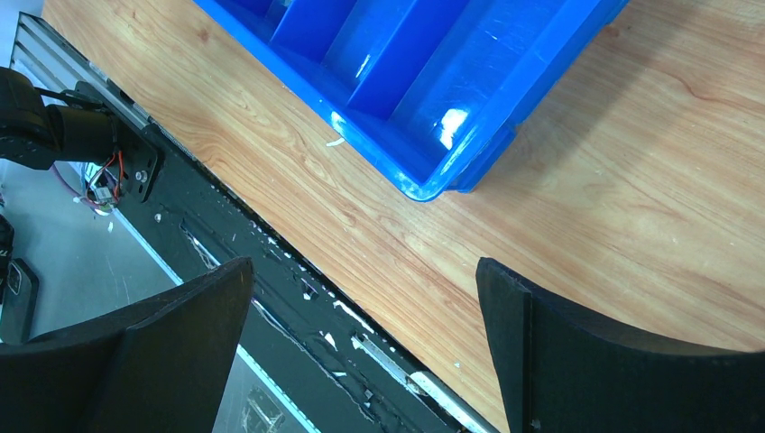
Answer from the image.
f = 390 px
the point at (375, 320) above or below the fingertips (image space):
below
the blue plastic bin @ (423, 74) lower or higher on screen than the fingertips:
higher
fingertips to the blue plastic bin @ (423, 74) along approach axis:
7.2 inches
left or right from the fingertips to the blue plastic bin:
right
